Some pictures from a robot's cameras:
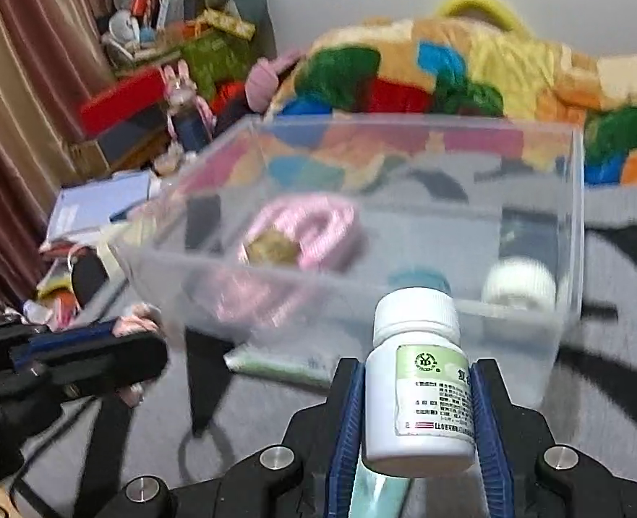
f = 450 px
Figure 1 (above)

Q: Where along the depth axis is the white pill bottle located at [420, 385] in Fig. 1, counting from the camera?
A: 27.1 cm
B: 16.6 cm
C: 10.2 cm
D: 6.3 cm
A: C
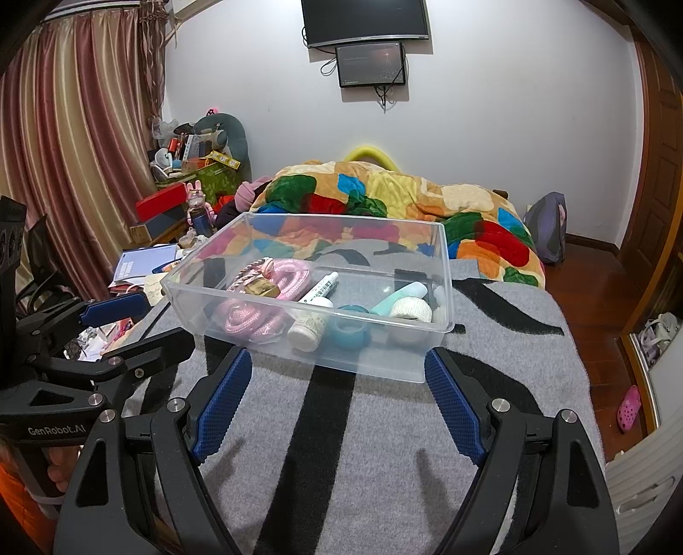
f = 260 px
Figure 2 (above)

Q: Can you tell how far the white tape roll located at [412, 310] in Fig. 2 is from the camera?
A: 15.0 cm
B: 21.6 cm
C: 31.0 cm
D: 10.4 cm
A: B
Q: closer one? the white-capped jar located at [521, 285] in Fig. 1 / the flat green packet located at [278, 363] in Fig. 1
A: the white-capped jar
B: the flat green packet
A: A
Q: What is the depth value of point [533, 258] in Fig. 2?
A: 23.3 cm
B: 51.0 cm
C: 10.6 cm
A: B
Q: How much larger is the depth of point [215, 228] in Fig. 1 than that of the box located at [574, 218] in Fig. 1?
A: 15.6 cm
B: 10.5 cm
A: A
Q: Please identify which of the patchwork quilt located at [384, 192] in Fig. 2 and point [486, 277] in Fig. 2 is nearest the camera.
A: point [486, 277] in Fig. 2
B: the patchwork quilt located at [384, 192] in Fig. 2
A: A
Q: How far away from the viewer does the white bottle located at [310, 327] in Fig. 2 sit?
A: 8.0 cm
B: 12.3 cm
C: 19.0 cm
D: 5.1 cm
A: C
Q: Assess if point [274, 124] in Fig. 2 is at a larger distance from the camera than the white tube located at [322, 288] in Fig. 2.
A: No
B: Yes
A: B
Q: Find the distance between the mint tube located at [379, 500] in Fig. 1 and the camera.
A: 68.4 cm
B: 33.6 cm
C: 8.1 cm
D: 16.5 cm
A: D
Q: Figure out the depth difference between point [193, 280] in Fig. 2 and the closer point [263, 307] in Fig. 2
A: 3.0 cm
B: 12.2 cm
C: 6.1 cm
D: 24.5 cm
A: C
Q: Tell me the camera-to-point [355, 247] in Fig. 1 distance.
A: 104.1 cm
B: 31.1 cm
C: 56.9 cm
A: B
